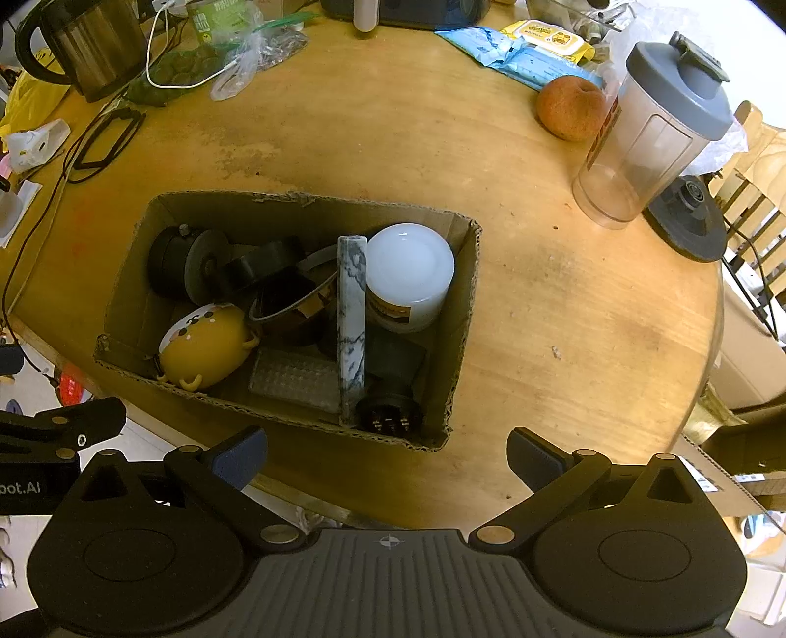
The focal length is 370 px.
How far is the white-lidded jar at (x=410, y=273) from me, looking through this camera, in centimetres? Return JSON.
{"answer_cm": 21.1}
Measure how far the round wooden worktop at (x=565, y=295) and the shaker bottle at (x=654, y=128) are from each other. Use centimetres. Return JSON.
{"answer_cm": 15.9}
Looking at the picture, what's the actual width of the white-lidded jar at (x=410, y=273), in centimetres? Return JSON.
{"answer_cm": 5.0}
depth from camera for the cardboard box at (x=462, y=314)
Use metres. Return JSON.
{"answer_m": 0.200}
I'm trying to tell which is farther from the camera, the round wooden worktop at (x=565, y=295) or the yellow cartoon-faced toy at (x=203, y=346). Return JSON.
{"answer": "round wooden worktop"}
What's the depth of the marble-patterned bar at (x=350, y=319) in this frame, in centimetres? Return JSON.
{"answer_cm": 21.0}
